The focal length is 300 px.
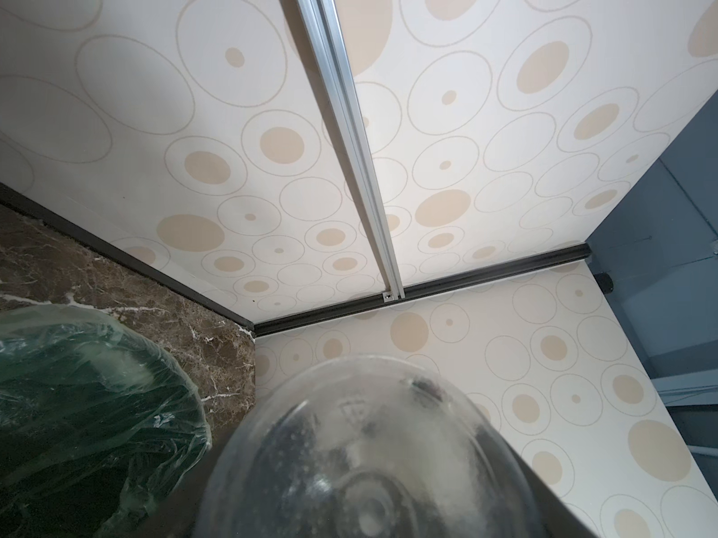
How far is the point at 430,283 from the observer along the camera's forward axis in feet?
2.852

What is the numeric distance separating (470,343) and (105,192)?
2.644 ft

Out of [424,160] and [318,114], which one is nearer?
[318,114]

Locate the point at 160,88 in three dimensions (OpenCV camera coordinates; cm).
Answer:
(-21.3, -18.2, 32.3)

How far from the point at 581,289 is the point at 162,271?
100.7 centimetres

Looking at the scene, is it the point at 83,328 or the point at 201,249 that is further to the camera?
the point at 201,249

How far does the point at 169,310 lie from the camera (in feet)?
1.868

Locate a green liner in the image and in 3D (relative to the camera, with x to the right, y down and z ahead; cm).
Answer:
(70, 396), at (-22.3, 9.2, 23.1)

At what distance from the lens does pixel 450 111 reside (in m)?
0.406

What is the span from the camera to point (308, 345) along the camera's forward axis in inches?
34.93

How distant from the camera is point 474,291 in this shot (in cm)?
85.7

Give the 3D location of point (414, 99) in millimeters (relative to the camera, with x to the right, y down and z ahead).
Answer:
(71, -202, 384)

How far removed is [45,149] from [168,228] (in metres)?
0.176

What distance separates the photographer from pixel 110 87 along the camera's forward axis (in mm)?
314

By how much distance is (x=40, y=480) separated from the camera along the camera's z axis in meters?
0.250

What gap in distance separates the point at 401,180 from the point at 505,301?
0.515 metres

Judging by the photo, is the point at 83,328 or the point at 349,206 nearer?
the point at 83,328

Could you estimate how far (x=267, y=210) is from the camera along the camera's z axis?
0.516 meters
